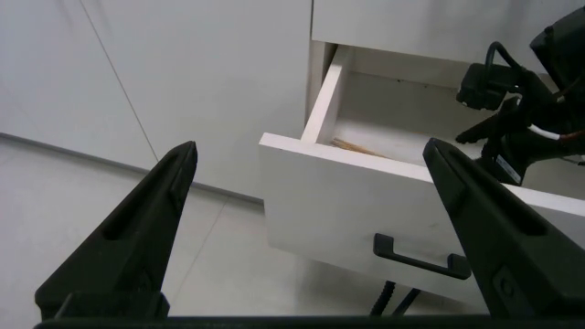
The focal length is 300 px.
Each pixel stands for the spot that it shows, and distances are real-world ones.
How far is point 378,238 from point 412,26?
10.58 inches

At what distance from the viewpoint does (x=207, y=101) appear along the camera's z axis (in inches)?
22.35

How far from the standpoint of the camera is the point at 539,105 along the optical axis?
31.5 cm

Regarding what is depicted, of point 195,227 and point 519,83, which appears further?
point 195,227

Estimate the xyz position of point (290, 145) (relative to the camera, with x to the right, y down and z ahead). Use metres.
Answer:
(-0.002, -0.023, 0.288)

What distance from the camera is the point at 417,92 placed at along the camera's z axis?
62.3cm

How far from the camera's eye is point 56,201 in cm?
87.8

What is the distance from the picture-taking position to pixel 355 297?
27.89 inches

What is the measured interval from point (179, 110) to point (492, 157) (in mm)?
544

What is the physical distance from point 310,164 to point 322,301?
0.516 metres

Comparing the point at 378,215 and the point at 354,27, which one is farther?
the point at 354,27

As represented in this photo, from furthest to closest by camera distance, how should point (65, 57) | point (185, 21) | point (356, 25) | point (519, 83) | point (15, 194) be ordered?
1. point (15, 194)
2. point (65, 57)
3. point (185, 21)
4. point (356, 25)
5. point (519, 83)

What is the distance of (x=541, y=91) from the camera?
0.312 m

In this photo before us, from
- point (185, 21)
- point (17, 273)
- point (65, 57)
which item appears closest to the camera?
point (185, 21)

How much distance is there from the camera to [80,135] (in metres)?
0.789

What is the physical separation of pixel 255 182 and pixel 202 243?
0.230m

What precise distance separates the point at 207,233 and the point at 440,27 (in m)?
0.683

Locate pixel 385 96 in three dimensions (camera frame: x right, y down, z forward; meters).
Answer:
(0.191, -0.151, 0.614)

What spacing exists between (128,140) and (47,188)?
0.402m

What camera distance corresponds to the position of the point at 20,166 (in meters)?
0.957

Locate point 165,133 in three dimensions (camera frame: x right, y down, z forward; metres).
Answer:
(-0.284, -0.081, 0.673)

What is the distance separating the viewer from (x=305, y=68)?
0.460 metres

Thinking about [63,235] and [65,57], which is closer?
[65,57]
